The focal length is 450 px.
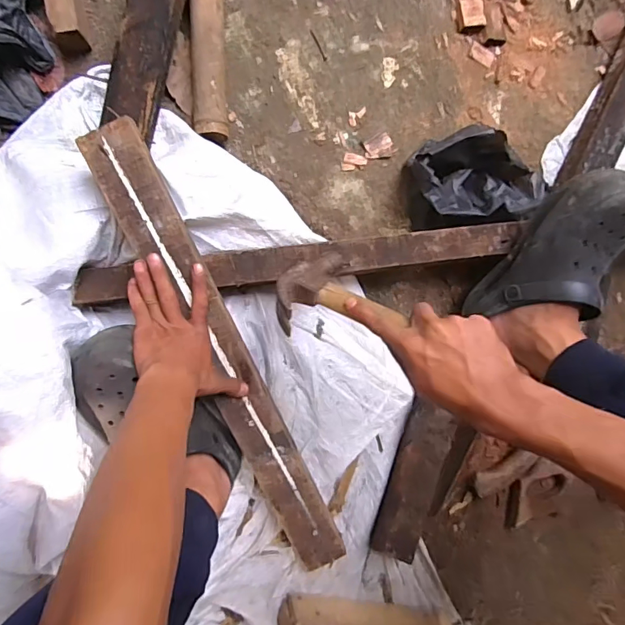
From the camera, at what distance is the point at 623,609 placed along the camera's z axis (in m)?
0.88

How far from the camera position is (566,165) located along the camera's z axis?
0.73m

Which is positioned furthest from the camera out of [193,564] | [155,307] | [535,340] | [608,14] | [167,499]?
[608,14]

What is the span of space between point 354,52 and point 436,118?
0.16 m

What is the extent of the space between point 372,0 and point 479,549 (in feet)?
2.89

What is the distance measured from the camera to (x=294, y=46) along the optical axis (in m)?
0.63

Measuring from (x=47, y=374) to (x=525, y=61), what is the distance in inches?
31.50

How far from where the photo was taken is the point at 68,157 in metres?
0.53

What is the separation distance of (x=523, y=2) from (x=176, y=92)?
21.95 inches

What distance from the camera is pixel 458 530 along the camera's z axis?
76.7 cm

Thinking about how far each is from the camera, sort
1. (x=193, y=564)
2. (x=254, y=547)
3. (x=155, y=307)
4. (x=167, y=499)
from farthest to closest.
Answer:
(x=254, y=547) > (x=155, y=307) > (x=193, y=564) > (x=167, y=499)

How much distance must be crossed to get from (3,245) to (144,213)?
0.490 ft

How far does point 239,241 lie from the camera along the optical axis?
0.57 metres

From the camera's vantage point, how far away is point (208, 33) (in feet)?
1.82

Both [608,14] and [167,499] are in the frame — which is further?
[608,14]

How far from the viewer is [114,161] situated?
0.46m

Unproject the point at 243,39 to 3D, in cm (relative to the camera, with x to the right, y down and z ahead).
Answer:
(-10.0, -38.9, 61.3)

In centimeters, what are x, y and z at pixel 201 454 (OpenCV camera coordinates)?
(-13.1, 16.3, 52.3)

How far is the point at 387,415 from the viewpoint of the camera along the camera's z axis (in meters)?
0.68

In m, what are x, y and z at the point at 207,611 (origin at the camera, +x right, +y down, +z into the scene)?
(-0.151, 0.419, 0.648)

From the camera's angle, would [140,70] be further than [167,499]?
Yes

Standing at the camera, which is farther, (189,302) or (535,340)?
(535,340)

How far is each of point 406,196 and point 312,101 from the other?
0.656 ft
